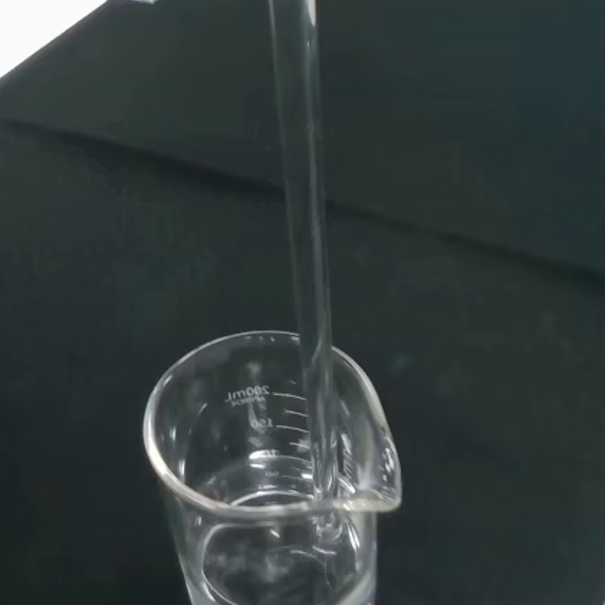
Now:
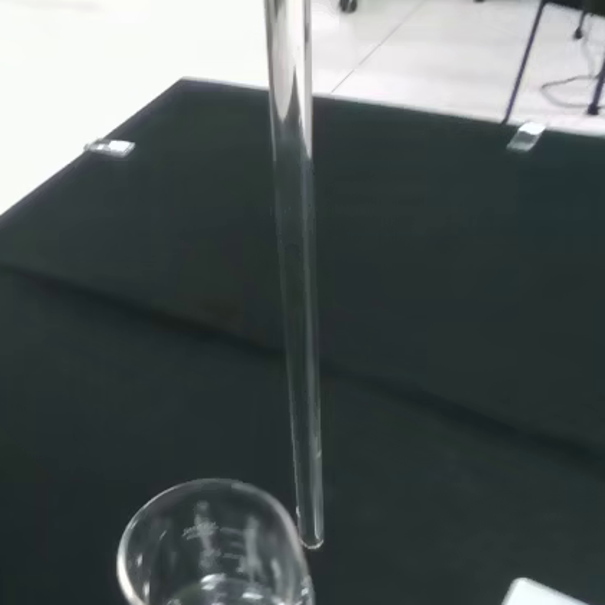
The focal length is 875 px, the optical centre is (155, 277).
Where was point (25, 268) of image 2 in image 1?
[39, 123]
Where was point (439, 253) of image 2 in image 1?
[525, 95]
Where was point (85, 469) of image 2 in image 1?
[108, 338]
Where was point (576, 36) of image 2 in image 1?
out of view
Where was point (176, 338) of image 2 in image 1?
[213, 195]
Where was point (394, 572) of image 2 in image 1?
[481, 452]
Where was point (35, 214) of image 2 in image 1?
[51, 67]
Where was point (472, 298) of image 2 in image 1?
[567, 143]
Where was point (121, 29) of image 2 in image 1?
out of view
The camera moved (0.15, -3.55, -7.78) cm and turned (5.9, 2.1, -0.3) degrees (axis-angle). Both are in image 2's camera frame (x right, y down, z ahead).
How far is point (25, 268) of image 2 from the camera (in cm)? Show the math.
Same point in image 1: (39, 123)
Lens distortion: small
Corrected for the turn = (39, 123) rotated by (-5.9, -2.1, 0.3) degrees = (8, 213)
Shift in y = 213 − 268 = -55 px
Pixels from centre = 213 − 277 = -64 px
Depth = (focal length × move down − pixels from centre × move ahead) / shift = (875 × (-3.55) − (-64) × (-7.78)) / (-55) = (-3106.25 − 497.92) / (-55) = -3604.17 / (-55) = 65.5 cm
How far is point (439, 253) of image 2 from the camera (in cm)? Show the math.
Same point in image 1: (525, 95)
Lens distortion: small
Corrected for the turn = (525, 95) rotated by (-5.9, -2.1, 0.3) degrees = (483, 191)
Shift in y = 191 − 253 = -62 px
Pixels from centre = 191 − 277 = -86 px
Depth = (focal length × move down − pixels from centre × move ahead) / shift = (875 × (-3.55) − (-86) × (-7.78)) / (-62) = (-3106.25 − 669.08) / (-62) = -3775.33 / (-62) = 60.9 cm
